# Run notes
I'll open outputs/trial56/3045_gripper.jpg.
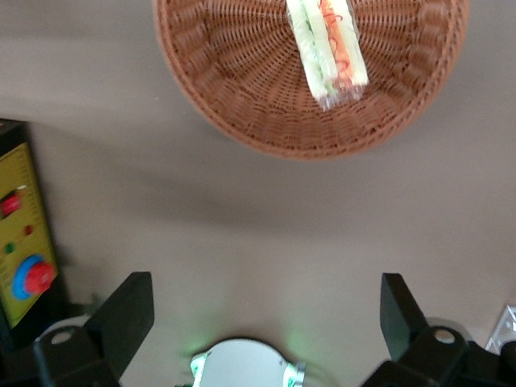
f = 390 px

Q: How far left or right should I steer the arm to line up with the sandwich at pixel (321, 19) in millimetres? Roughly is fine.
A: About 33 mm to the right.
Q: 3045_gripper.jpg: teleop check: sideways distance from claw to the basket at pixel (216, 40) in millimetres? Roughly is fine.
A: Roughly 76 mm to the left for the basket at pixel (216, 40).
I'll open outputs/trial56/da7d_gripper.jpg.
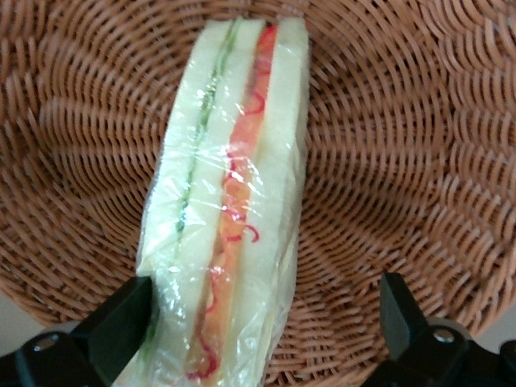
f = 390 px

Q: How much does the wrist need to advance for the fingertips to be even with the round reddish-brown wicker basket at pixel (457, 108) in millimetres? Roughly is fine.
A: That'd be 36 mm.
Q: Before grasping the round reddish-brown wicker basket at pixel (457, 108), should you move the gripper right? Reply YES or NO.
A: YES
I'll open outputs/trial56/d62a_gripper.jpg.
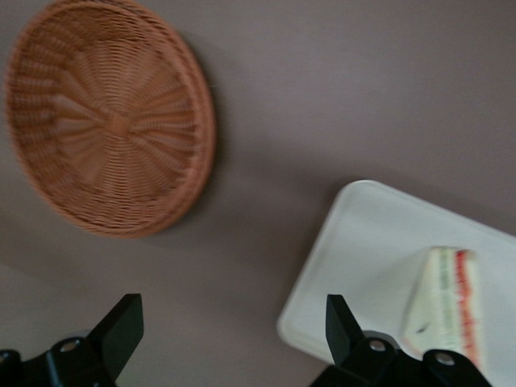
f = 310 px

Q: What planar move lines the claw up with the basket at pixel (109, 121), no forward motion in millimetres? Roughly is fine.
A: The move is 192 mm to the left and 111 mm up.
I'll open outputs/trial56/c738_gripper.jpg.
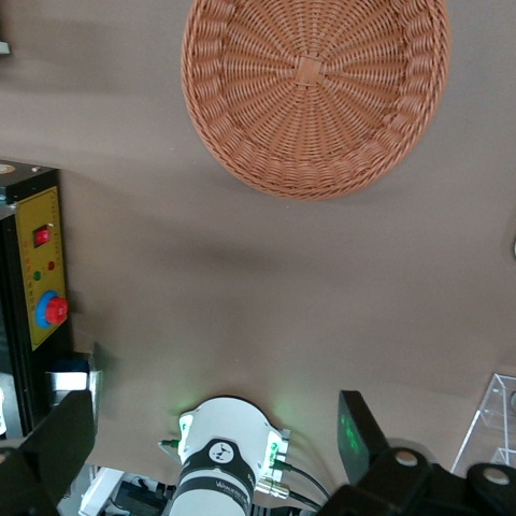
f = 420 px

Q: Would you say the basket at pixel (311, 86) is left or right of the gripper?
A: Easy: right.
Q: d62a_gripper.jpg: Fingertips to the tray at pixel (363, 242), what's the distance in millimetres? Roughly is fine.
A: The fingertips are 284 mm from the tray at pixel (363, 242).
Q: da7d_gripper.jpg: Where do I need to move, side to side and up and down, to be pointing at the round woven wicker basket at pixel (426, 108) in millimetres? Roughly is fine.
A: Needs 75 mm to the right and 69 mm up to point at the round woven wicker basket at pixel (426, 108).
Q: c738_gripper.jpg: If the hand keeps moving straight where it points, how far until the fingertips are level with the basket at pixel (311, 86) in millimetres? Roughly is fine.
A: 384 mm ahead.
